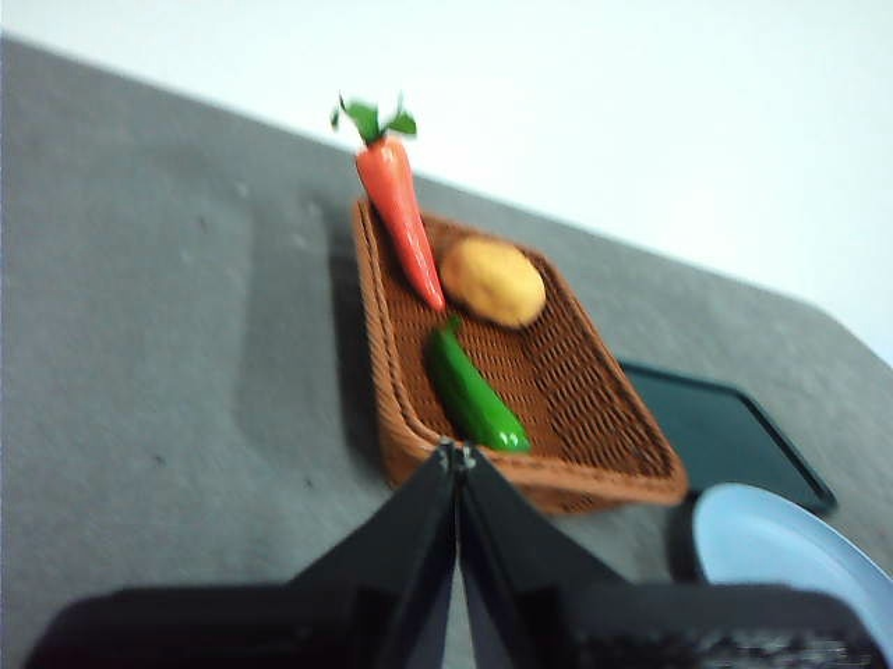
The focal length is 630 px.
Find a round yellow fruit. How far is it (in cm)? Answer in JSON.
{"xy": [491, 279], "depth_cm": 50.1}
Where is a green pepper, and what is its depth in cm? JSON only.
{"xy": [472, 395], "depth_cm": 39.2}
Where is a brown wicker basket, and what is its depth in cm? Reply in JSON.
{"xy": [613, 449], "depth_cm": 41.5}
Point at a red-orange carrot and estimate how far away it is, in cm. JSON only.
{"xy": [396, 216], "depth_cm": 49.1}
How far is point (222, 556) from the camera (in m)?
0.282
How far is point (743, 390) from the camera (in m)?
0.675
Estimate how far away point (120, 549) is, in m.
0.265
